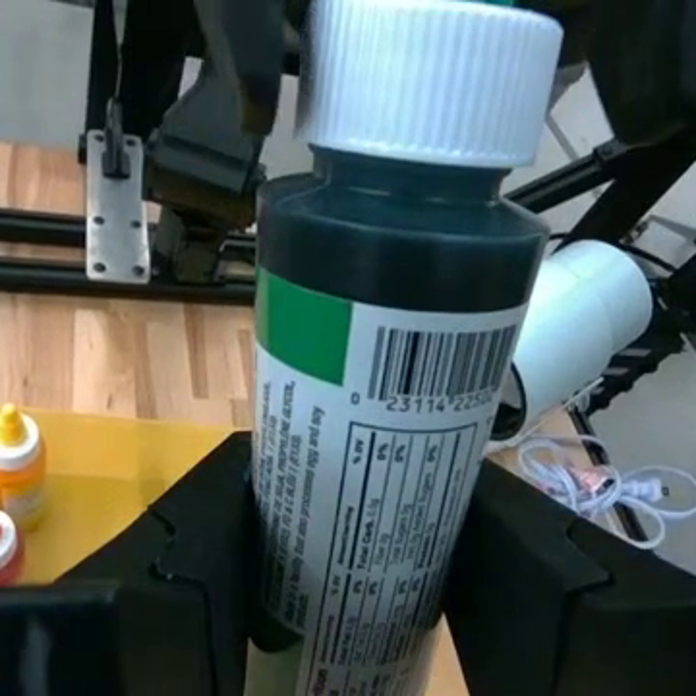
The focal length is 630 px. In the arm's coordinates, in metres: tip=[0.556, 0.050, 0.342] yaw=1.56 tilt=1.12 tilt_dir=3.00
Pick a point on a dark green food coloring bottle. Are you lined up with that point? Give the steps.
Dark green food coloring bottle: pixel (383, 387)
Going straight down, the gripper lands at: (349, 463)
Offset right in the image: about -0.011 m, after correcting for the viewing angle (in raw pixels, the point is right of the landing spot)
Offset up in the image: about -0.018 m, after correcting for the viewing angle (in raw pixels, the point is above the landing spot)
Image right, in the arm's axes = (cos(yaw), sin(yaw)) = (cos(1.56), sin(1.56)) = (0.011, 1.000)
Image up, in the arm's axes = (-sin(yaw), cos(yaw)) = (-1.000, 0.011)
Move = offset right * image right + offset up * image up = -0.011 * (0.011, 1.000) + (-0.018) * (-1.000, 0.011) = (0.018, -0.011) m
Target = tip + move = (0.556, 0.050) + (0.018, -0.011) = (0.574, 0.039) m
Length of the move = sqrt(0.018^2 + (-0.011)^2) = 0.021 m
Lined up (within 0.02 m)? 0.021 >= 0.02, so no
